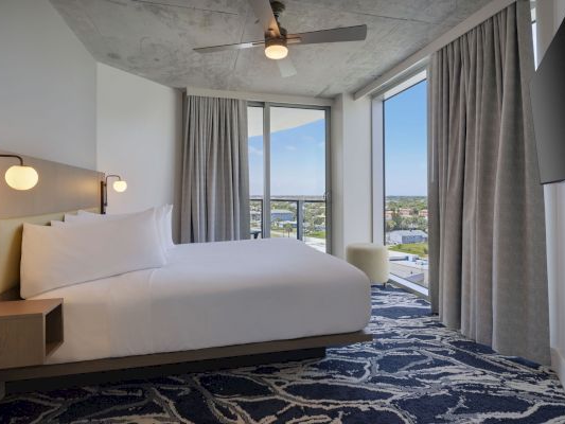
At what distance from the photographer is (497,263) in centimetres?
216

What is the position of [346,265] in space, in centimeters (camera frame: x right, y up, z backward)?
(40, -34, -203)

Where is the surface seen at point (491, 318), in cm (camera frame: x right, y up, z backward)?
(149, -76, -230)

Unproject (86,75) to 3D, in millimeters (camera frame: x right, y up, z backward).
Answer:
(-1863, 1293, -2973)

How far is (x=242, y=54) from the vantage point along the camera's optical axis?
3168 mm

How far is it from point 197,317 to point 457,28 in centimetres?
294

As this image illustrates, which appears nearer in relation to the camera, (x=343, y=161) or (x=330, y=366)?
(x=330, y=366)

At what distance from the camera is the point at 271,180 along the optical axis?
4.57 meters

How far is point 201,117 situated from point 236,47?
68.5 inches

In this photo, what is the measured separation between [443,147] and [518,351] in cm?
161

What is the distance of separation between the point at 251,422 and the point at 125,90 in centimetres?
351

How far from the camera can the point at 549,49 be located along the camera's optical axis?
4.89 feet

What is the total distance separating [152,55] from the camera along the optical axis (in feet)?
10.3

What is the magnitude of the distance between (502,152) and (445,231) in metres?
0.79

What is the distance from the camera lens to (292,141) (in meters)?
4.68

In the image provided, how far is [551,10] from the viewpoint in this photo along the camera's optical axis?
194 centimetres

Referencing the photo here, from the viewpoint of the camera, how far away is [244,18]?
8.37 feet

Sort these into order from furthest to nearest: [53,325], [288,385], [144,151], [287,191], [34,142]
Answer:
[287,191] > [144,151] > [34,142] > [288,385] > [53,325]

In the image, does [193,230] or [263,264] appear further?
[193,230]

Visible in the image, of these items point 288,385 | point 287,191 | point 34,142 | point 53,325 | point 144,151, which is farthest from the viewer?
point 287,191

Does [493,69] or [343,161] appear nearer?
[493,69]

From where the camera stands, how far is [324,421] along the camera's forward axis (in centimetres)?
152

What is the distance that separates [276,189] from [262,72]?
5.28 ft
